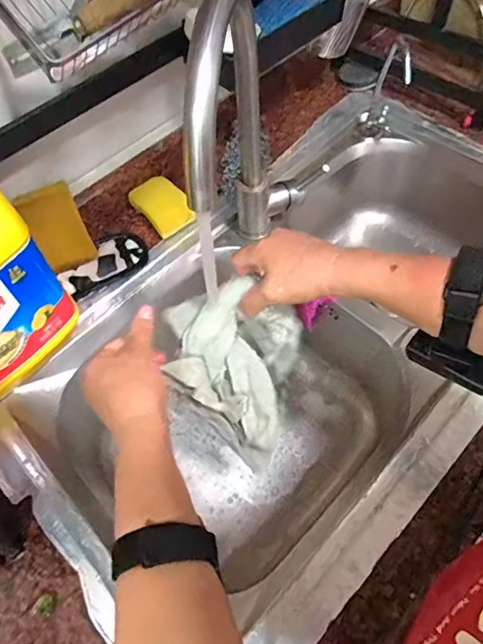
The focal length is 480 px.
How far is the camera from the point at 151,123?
2.119 ft

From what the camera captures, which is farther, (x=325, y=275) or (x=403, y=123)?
(x=403, y=123)

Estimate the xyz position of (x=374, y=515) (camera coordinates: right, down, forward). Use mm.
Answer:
(126, 183, 473)

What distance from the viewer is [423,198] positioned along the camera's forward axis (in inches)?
32.51

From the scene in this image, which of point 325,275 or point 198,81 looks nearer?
point 198,81

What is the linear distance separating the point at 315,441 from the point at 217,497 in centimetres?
16.0

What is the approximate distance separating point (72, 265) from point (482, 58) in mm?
678

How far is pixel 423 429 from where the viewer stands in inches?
20.28

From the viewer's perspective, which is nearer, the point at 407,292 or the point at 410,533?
the point at 407,292

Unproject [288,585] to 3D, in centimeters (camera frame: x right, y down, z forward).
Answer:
(4.2, 23.9, 45.3)

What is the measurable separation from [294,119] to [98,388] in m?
0.595

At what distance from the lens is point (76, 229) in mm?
607

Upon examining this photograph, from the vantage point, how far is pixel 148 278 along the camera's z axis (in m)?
0.644

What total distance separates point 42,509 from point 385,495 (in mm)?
342

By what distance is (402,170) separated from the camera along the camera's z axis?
0.806 meters

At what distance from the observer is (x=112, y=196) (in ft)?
2.235

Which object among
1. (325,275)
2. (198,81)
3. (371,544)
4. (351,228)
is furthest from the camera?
(351,228)

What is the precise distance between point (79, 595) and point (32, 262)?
1.048 feet

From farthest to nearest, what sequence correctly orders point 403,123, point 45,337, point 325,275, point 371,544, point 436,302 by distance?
point 403,123, point 45,337, point 371,544, point 325,275, point 436,302

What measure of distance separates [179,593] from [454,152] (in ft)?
2.355

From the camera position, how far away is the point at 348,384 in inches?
28.24

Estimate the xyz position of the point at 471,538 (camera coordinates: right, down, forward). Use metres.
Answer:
(0.209, 0.195, 0.455)

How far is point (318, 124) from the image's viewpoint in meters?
0.790
